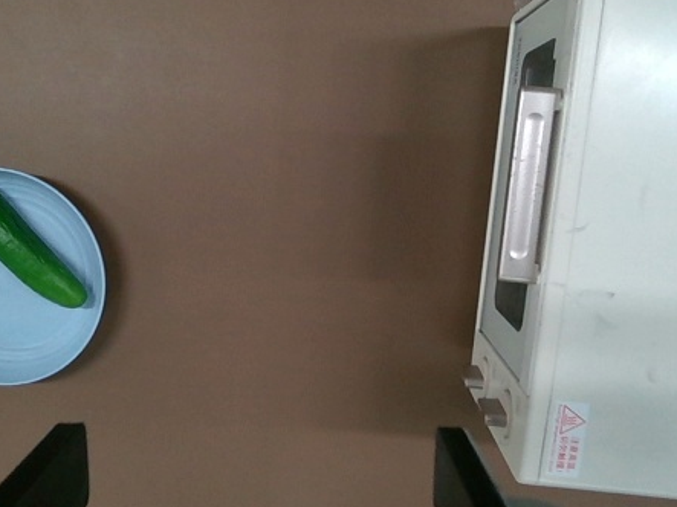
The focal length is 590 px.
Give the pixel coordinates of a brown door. I can't tell, because I don't see any brown door.
